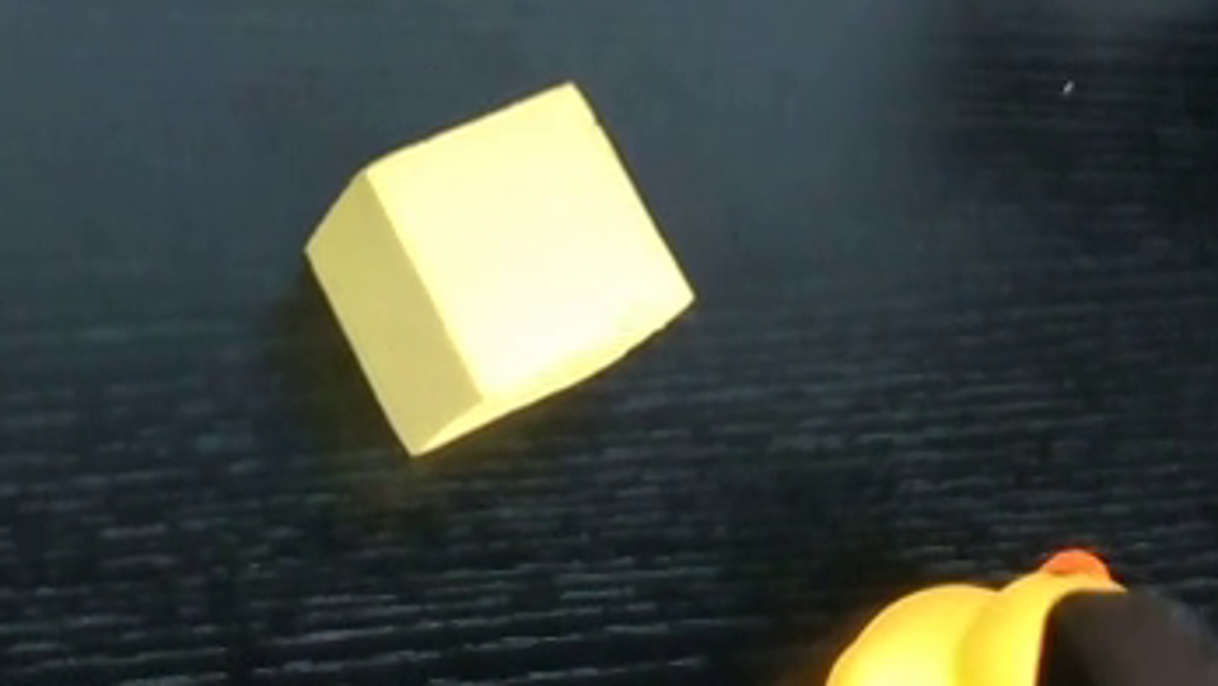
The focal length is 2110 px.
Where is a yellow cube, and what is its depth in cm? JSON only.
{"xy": [495, 260], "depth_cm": 29.5}
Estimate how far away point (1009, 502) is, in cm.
34.5
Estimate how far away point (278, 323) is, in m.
0.321
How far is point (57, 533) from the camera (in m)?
0.300
